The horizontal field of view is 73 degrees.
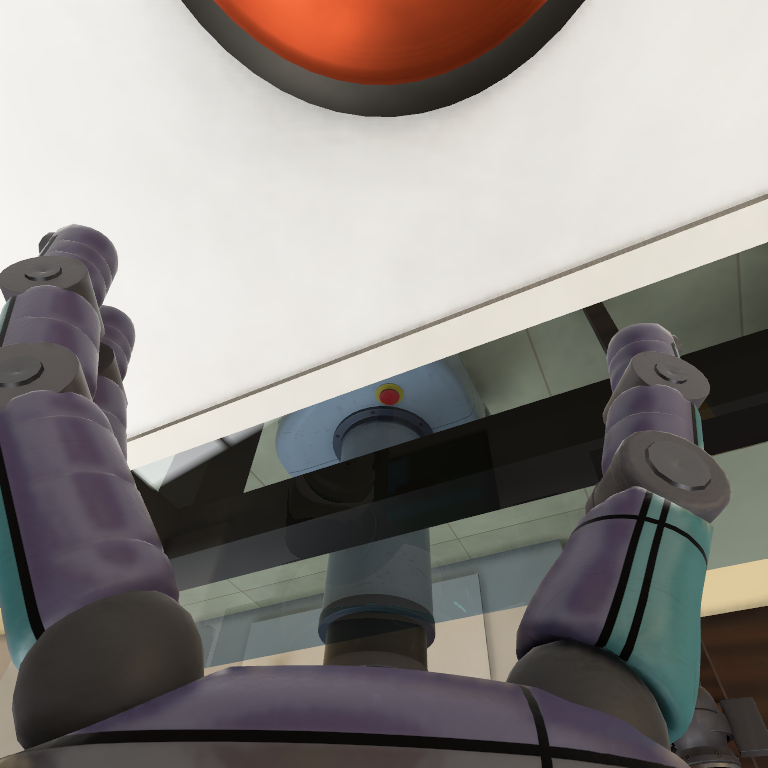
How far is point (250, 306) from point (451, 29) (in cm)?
11.0

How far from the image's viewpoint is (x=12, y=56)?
0.14 metres

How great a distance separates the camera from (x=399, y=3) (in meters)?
0.11

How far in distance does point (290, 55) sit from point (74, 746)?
13.3cm

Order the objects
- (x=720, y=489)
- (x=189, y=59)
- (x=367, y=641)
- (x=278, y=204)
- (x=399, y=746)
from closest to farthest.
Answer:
(x=399, y=746) → (x=720, y=489) → (x=189, y=59) → (x=278, y=204) → (x=367, y=641)

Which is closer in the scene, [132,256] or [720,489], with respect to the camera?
[720,489]

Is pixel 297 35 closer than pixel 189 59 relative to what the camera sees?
Yes

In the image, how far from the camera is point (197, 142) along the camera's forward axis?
0.501 ft

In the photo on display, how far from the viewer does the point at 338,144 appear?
15.2 centimetres

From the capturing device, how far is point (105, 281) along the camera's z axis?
0.08m

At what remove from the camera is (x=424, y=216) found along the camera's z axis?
16.5cm

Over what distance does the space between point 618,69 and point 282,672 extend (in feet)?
0.53

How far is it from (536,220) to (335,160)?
66 mm

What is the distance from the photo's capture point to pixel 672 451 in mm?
66

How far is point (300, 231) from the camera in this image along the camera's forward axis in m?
0.17

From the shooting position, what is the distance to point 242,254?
175 millimetres

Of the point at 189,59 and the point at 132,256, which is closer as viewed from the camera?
the point at 189,59

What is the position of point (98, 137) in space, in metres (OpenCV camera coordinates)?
(-0.085, -0.073, 0.153)

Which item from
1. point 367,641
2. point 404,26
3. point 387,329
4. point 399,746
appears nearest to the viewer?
point 399,746

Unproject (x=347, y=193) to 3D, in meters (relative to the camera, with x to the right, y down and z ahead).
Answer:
(-0.011, -0.060, 0.161)

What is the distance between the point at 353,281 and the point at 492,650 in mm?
1468

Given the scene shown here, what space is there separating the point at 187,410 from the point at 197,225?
0.283 ft

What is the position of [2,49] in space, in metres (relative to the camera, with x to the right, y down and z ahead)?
(-0.103, -0.091, 0.139)
